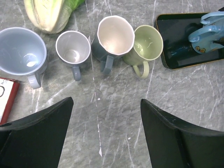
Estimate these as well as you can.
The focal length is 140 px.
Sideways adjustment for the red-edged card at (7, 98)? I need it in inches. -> From here, 8.1 inches to the left.
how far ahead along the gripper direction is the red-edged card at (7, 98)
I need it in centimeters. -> About 6.9 centimeters, forward only.
